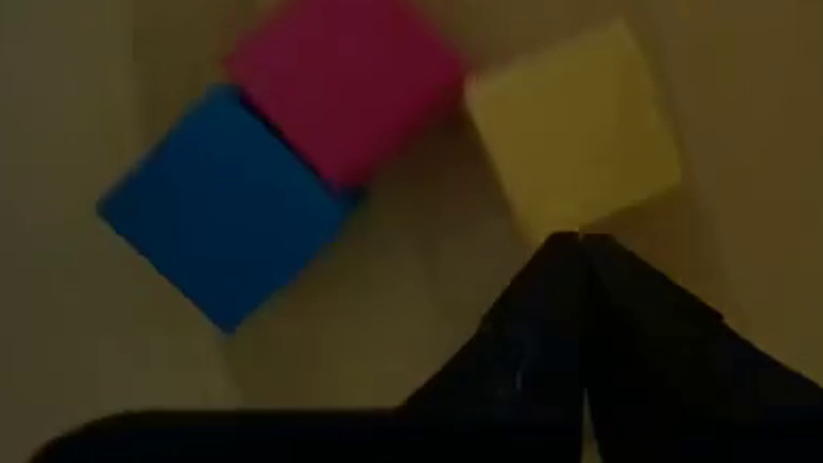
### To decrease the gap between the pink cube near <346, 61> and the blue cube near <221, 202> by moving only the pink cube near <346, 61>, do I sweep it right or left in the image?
left

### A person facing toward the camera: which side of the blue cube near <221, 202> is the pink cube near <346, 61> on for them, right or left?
left

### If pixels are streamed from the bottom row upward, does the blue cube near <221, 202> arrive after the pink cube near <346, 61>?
no

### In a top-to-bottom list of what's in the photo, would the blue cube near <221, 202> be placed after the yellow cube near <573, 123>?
yes

